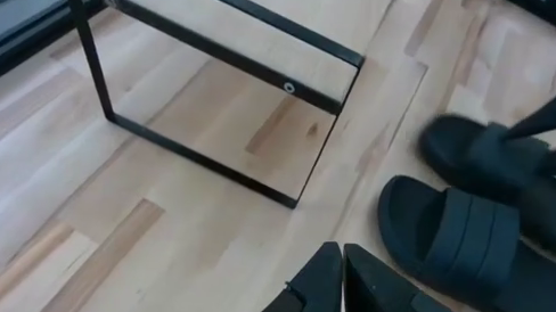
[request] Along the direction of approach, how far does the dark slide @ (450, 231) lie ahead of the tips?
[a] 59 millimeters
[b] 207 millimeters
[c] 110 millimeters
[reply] b
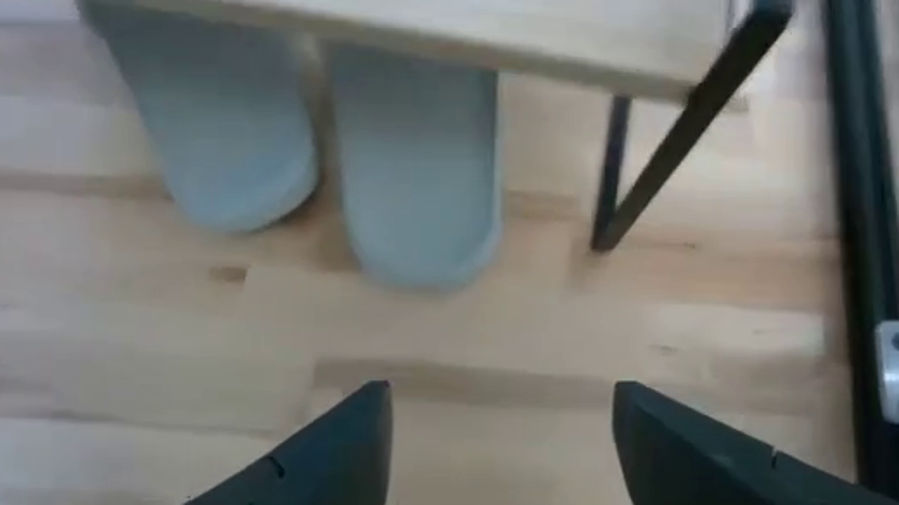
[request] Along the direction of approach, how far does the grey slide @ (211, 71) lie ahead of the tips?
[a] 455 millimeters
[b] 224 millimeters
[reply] b
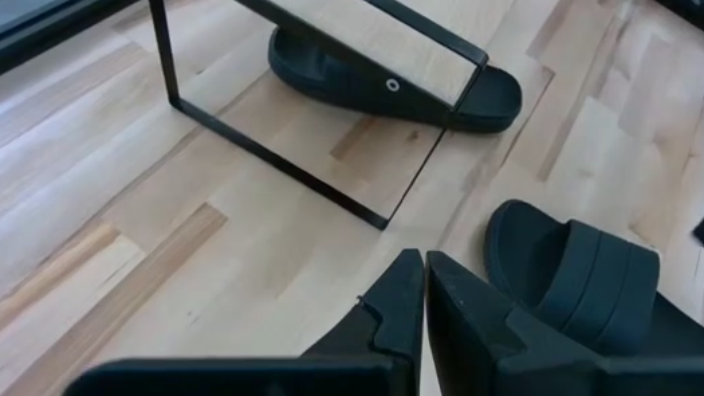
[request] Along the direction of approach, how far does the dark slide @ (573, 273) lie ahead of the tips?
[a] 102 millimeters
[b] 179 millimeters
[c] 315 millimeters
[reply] b
